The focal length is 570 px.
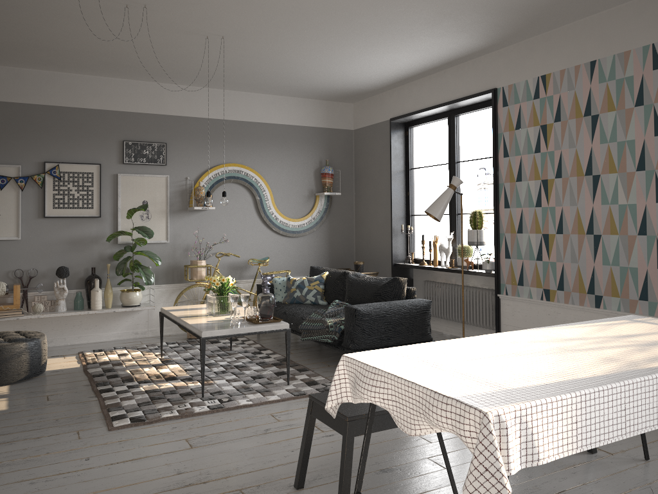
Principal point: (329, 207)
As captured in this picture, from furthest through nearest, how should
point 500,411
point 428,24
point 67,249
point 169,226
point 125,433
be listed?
point 169,226
point 67,249
point 428,24
point 125,433
point 500,411

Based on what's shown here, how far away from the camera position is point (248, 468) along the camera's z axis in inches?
120

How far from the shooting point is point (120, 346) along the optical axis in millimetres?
6122

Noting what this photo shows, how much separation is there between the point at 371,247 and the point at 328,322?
106 inches

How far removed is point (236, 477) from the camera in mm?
2934

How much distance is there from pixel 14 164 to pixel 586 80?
5682mm

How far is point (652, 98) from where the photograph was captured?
13.9 ft

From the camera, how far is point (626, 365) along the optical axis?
2.05 m

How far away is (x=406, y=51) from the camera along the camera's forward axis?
5.62m

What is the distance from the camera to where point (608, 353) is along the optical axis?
224cm

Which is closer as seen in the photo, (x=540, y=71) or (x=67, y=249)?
(x=540, y=71)

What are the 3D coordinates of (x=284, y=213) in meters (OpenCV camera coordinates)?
(-0.58, 0.07, 7.52)

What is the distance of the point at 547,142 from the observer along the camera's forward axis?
5087mm

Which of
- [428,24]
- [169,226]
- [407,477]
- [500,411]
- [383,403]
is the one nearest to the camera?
[500,411]

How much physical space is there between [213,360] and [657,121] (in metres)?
4.26

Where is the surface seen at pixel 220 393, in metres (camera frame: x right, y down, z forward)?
(-0.83, 1.41, 4.31)

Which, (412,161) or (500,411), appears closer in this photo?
(500,411)

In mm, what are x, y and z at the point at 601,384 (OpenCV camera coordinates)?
(871, 563, 1819)

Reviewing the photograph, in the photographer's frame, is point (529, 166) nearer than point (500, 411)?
No

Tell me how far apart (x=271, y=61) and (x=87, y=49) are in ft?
5.85

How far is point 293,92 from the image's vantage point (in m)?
7.34

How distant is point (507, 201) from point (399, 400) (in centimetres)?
394

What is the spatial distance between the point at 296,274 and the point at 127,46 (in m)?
3.57
